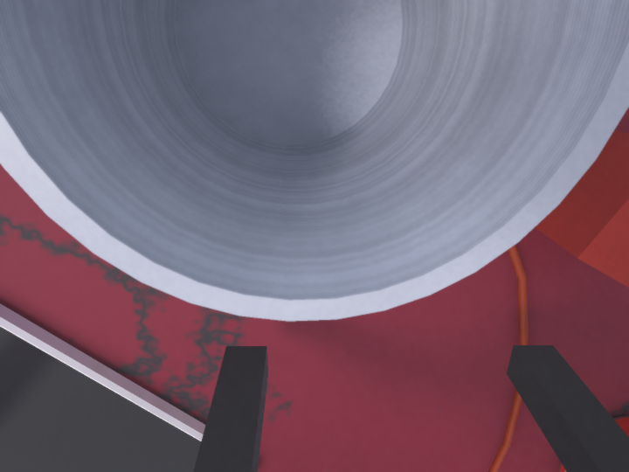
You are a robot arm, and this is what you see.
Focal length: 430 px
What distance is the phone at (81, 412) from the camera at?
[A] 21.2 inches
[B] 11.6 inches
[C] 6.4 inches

C

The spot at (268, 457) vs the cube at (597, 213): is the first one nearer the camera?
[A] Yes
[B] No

B

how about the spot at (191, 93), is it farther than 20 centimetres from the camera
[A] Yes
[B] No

B

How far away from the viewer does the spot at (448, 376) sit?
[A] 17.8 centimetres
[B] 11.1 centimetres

A

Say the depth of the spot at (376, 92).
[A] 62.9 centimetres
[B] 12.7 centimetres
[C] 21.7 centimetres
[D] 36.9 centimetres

B

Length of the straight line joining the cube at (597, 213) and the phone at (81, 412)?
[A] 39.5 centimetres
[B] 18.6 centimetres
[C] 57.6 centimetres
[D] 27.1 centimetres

B

